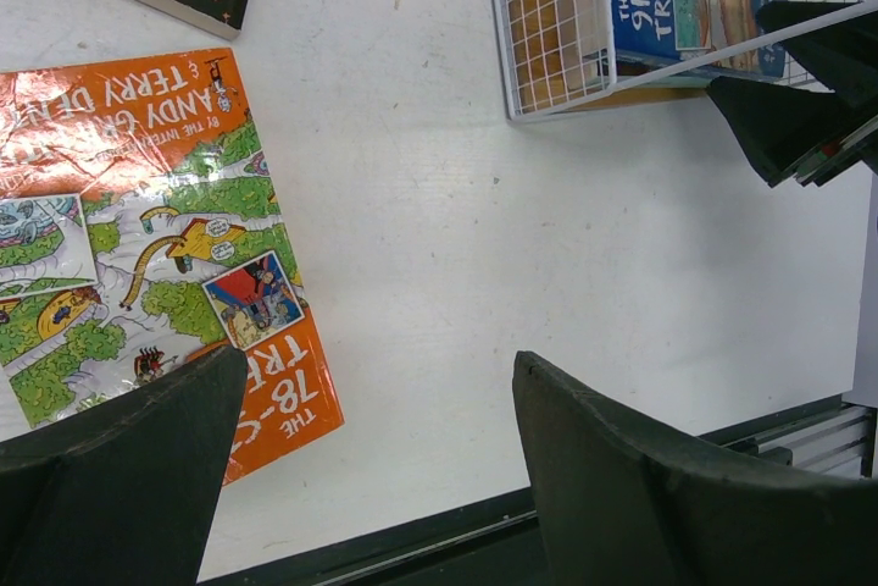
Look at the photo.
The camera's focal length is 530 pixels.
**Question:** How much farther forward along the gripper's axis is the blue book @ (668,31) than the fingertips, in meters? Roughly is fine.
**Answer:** 0.26 m

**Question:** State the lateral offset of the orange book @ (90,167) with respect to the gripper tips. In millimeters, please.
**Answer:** left: 122 mm

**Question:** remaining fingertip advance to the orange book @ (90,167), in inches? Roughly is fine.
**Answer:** 4 in

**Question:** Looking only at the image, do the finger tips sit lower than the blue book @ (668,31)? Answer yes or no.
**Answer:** yes

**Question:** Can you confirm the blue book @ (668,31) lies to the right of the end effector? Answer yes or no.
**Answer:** yes

